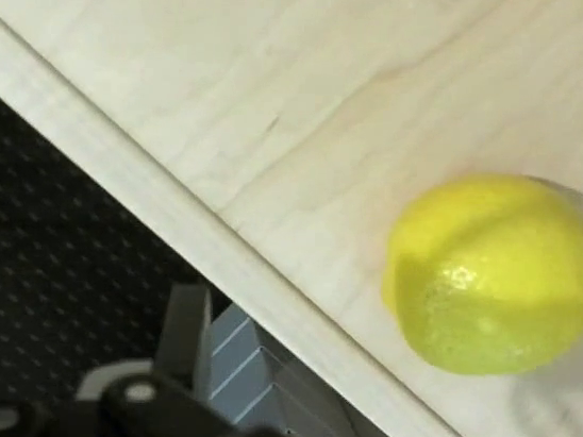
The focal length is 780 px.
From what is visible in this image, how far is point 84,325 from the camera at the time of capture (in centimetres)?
102.5

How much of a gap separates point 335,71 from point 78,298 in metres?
0.815

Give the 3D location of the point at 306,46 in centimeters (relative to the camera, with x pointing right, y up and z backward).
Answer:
(0.5, 5.8, -26.4)

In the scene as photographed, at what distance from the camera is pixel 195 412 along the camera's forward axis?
0.110 meters

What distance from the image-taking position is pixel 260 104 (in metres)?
0.268

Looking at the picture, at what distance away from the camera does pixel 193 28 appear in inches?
10.16

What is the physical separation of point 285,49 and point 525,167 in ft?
0.322

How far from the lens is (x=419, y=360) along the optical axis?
304mm

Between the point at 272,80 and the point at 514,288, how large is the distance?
0.344 ft

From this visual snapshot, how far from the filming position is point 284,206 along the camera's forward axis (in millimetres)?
279

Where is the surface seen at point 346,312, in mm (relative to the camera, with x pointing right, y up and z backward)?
(21, -35, -293)

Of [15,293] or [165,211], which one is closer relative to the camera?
[165,211]

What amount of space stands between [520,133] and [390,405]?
0.116 metres

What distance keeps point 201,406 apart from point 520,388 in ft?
0.759

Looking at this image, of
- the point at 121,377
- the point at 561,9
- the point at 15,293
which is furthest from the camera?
the point at 15,293

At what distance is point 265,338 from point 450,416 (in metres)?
0.444

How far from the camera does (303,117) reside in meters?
0.271

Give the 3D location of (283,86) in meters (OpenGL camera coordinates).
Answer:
(-0.003, 0.045, -0.267)

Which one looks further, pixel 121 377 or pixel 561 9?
pixel 561 9

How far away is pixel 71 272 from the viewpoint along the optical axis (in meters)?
1.002

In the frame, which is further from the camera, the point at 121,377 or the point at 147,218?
the point at 147,218

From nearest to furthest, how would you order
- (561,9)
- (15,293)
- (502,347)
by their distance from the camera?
(502,347)
(561,9)
(15,293)

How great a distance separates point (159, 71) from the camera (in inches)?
10.24
